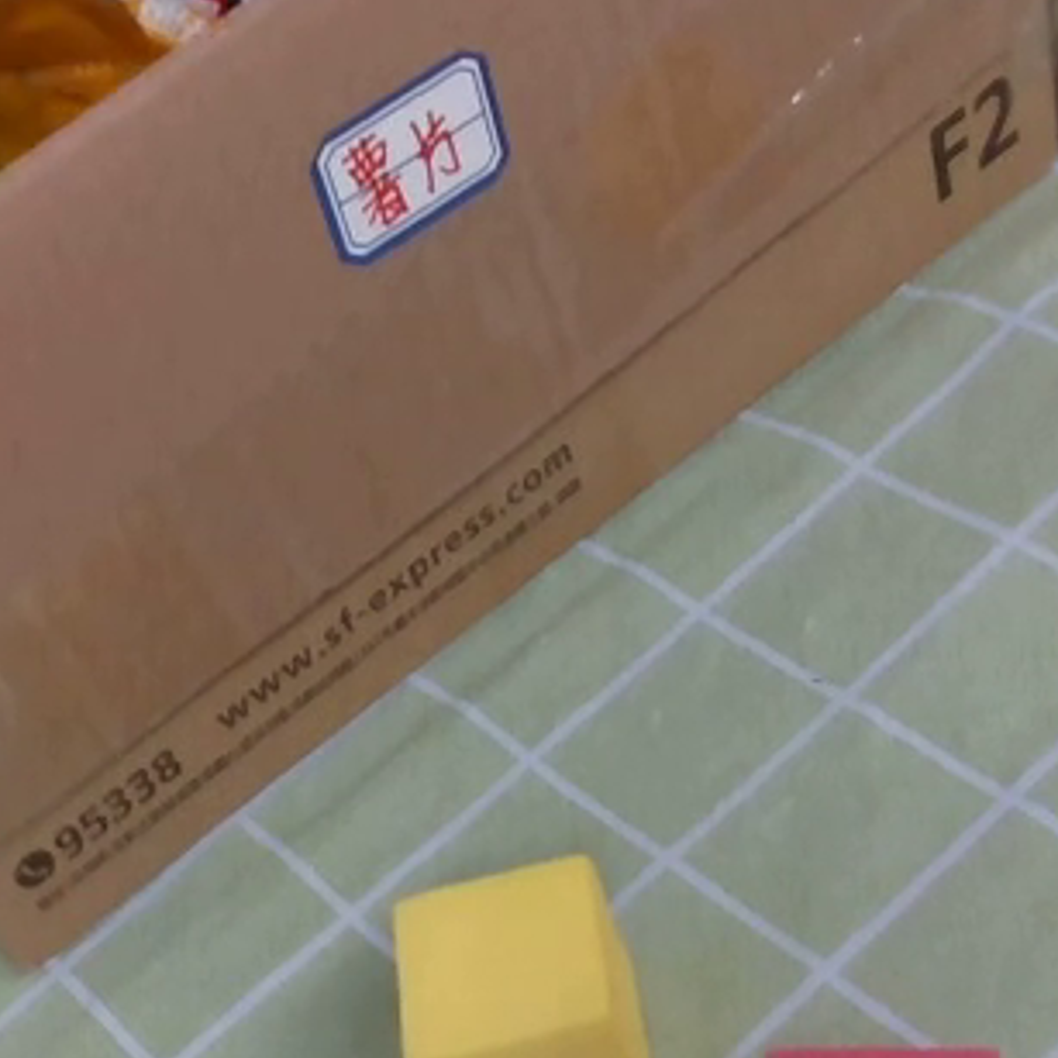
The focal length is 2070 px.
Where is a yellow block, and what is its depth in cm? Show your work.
Position in the image: (525, 1049)
Edges: (404, 1041), (635, 986)
Span in the image = sqrt((635 - 404)**2 + (1041 - 986)**2) = 237 px
Actual span ~ 4.1 cm
Distance = focal length * actual span / span in the image = 2070 * 4.1 / 237 = 35.8 cm
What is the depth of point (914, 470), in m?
0.436
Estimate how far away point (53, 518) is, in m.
0.357
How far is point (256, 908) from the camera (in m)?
0.414
